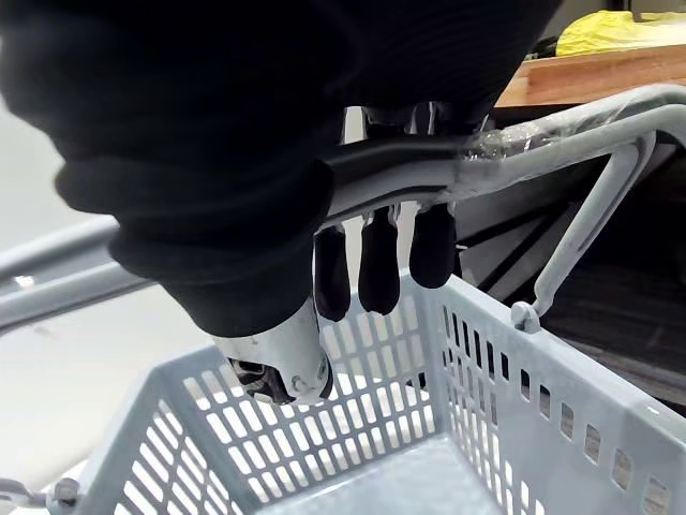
Operator: Compute the depth of the wooden shelf at pixel (600, 77) in camera coordinates. In cm, please. No need to be exact.
Robot: around 48 centimetres
Operator: Determine whether point (379, 433) is positioned farther from the camera than point (533, 155).
Robot: yes
Operator: Need depth of point (507, 323) from the camera. In cm, please. No need to be exact.
Robot: around 20 centimetres
Operator: Distance between point (41, 439) and the wooden shelf at pixel (600, 77) please
In cm, please. No need to be exact.
Robot: around 94 centimetres
Operator: Can you tell me which is farther away, point (218, 295) or point (41, 439)?
Robot: point (41, 439)
Operator: Depth to point (333, 222), please. In cm, please. No need to be exact.
Robot: around 7 centimetres
